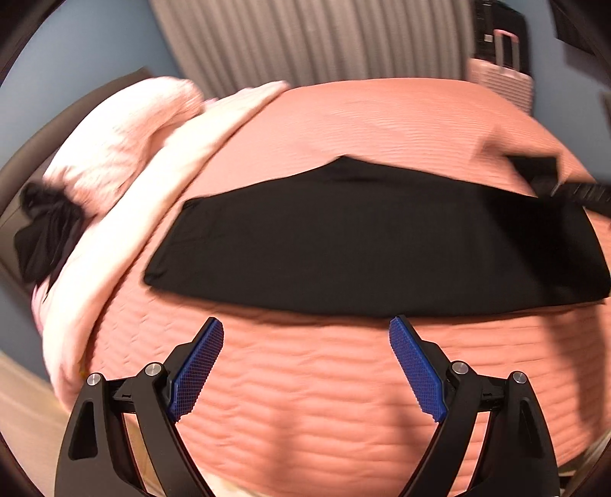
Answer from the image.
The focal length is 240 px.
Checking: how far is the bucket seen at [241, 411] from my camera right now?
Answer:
I can't find the bucket in this picture.
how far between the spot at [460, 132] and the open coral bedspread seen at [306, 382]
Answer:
59.4 centimetres
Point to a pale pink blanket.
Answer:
[126, 161]
